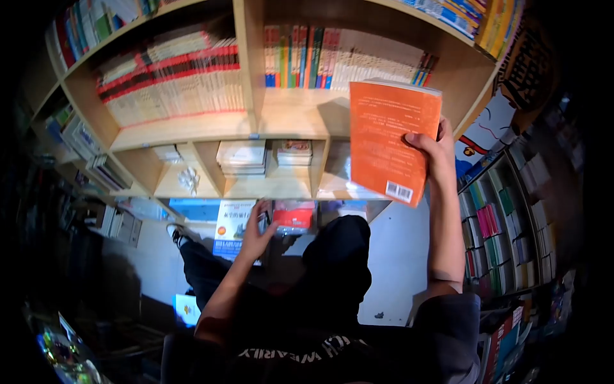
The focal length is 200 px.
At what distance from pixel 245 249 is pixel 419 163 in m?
0.427

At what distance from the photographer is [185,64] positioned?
361mm

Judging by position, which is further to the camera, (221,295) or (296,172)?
(296,172)

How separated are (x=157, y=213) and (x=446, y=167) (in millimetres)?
1389

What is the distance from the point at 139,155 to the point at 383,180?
0.987 m

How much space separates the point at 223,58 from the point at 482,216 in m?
1.542

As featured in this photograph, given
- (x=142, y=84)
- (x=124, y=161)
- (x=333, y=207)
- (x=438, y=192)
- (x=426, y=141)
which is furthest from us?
(x=333, y=207)

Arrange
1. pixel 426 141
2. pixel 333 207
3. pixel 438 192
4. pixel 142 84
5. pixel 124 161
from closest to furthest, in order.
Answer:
pixel 426 141 → pixel 438 192 → pixel 142 84 → pixel 124 161 → pixel 333 207

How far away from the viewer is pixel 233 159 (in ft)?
2.374

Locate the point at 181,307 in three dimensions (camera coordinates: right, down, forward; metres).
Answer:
(-0.583, 0.561, 0.725)

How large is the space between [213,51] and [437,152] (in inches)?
20.16

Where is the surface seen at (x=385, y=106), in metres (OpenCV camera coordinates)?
(0.139, -0.141, 0.273)

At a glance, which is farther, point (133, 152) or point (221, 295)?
point (133, 152)

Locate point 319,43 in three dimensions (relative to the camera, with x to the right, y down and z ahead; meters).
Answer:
(0.060, -0.442, 0.450)

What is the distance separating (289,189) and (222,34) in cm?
65.6

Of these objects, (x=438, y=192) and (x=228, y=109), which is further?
(x=228, y=109)

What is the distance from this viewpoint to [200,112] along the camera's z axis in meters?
0.518

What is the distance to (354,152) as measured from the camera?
14.45 inches

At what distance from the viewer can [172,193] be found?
0.809 m

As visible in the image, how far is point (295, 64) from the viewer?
1.713 ft

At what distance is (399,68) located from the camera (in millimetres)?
503

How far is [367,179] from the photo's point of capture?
1.268 feet

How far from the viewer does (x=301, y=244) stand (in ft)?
3.915
